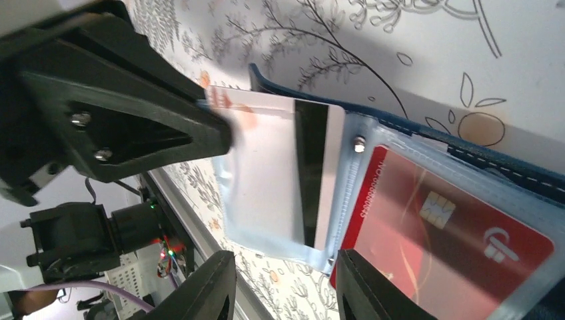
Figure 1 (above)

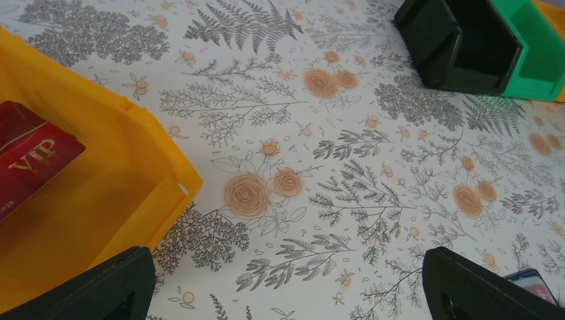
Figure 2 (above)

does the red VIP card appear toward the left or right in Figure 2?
left
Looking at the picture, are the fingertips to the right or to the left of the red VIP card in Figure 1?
left
